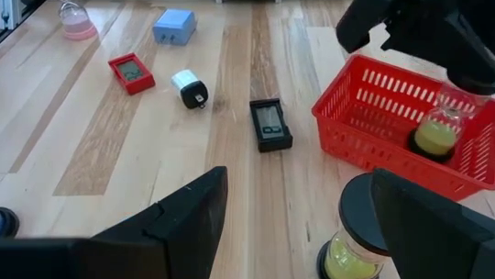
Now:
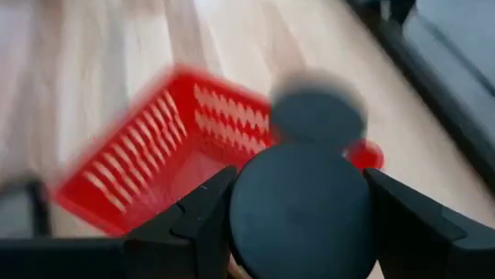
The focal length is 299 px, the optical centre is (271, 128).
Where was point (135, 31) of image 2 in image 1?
[315, 35]
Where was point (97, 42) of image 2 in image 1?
[292, 39]
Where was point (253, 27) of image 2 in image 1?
hidden
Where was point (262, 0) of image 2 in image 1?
hidden
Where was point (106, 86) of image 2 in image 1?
[302, 63]
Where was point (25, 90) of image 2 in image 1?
[256, 60]
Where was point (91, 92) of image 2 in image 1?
[293, 65]
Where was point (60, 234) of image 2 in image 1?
[289, 132]
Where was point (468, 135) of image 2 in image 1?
out of view
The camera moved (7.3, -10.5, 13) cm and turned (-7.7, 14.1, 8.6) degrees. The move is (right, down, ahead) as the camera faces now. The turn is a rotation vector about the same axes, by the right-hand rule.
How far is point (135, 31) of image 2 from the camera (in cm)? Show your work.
Match in image 1: (315, 35)
Lens distortion: small
Without the rotation = (315, 35) rotated by (7.7, -14.1, -8.6) degrees = (223, -12)
Parallax in x = 223 - 135 = 88 px
Pixels from centre = 223 - 271 = -48 px
Depth = (focal length * move right - pixels from centre * move ahead) / parallax = (299 * 7.3 - (-48) * 13) / 88 = (2182.7 - (-624)) / 88 = 2806.7 / 88 = 31.9 cm
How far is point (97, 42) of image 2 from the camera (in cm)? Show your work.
Match in image 1: (292, 39)
Lens distortion: small
Without the rotation = (292, 39) rotated by (7.7, -14.1, -8.6) degrees = (199, -6)
Parallax in x = 199 - 97 = 102 px
Pixels from centre = 199 - 271 = -72 px
Depth = (focal length * move right - pixels from centre * move ahead) / parallax = (299 * 7.3 - (-72) * 13) / 102 = (2182.7 - (-936)) / 102 = 3118.7 / 102 = 30.6 cm
